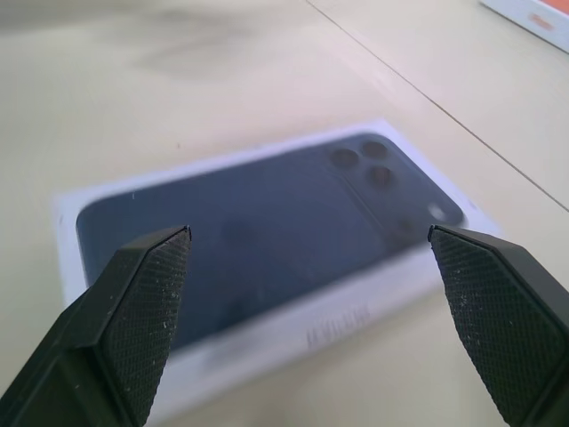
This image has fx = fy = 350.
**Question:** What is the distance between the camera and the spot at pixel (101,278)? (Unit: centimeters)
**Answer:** 6.7 cm

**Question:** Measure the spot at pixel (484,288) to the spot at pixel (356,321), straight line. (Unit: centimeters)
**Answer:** 6.6 cm

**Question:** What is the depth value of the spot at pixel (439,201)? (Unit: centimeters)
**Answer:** 19.1 cm

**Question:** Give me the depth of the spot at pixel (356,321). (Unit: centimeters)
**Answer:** 13.5 cm

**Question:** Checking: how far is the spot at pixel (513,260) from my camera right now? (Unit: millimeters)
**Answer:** 71 mm

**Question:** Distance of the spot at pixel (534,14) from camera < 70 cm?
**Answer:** Yep

